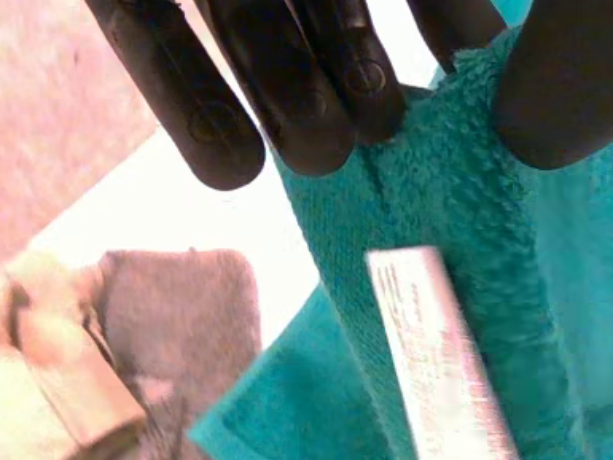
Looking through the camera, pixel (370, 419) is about 27 cm away.
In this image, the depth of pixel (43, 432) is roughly 24 cm.
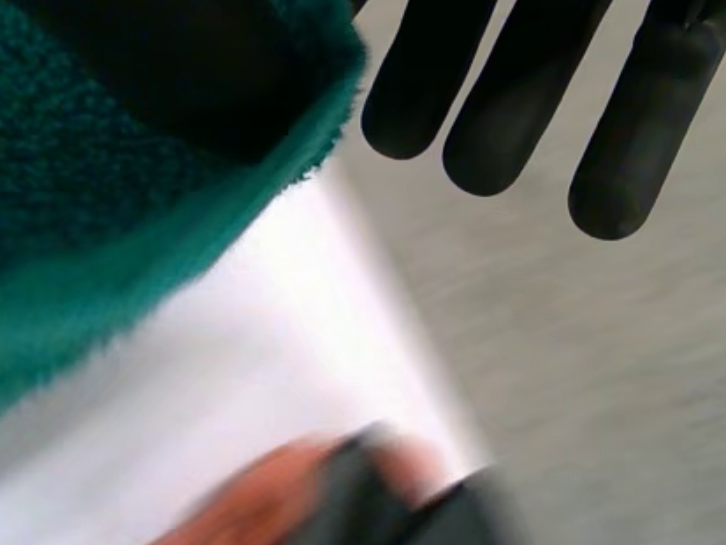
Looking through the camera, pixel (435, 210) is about 62 cm away.
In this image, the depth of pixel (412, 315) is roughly 66 cm.
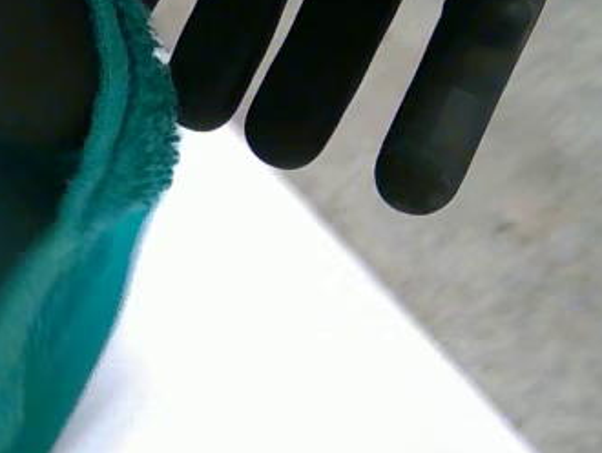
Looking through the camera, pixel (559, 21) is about 56 cm away.
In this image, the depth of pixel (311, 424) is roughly 32 cm.
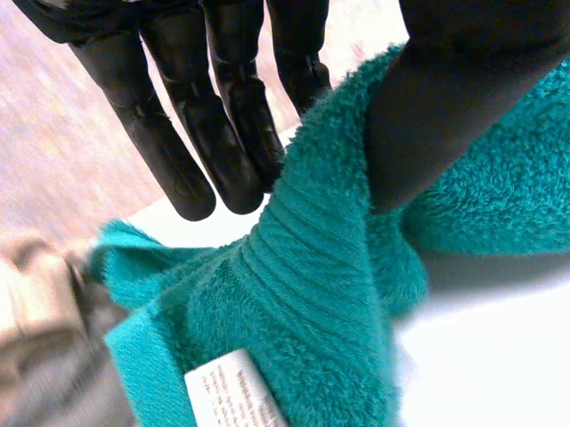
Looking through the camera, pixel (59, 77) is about 48 cm away.
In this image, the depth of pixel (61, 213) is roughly 53 cm.
